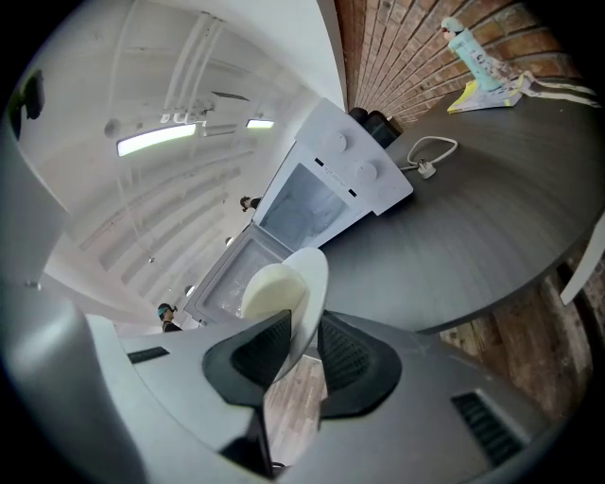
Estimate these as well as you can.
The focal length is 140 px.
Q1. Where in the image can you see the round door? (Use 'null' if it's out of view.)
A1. null

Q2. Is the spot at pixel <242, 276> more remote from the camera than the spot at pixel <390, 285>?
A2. Yes.

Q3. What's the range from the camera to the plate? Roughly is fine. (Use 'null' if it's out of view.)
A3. Roughly 113 millimeters.

